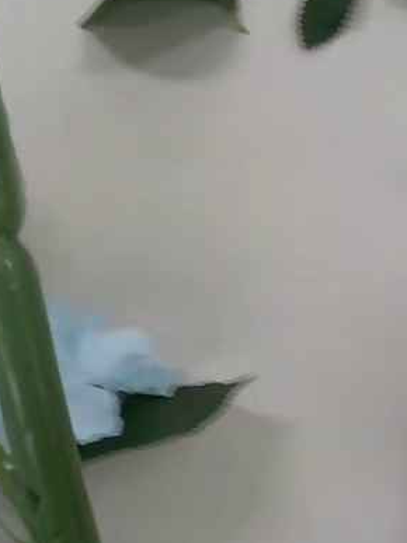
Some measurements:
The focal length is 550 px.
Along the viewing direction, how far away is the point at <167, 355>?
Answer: 28.9 cm.
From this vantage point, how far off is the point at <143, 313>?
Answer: 30.1 cm.
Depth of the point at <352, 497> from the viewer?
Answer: 24.3 cm.
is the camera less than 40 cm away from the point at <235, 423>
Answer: Yes.
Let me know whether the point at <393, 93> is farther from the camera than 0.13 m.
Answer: Yes.
